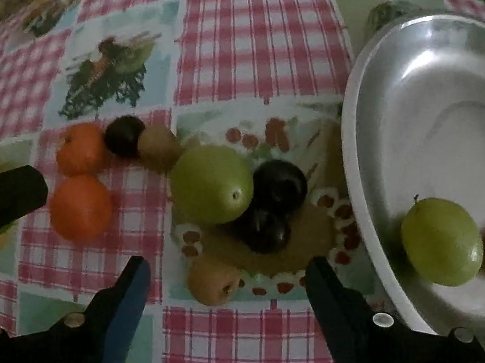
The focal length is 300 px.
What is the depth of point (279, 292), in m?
0.147
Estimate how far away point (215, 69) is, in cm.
19.4
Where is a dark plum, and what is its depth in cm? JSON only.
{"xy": [124, 135], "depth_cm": 17.0}
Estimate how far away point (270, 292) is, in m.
0.147
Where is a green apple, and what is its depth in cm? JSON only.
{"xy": [443, 248], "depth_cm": 10.6}
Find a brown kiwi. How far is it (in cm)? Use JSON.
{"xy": [212, 279], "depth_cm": 13.4}
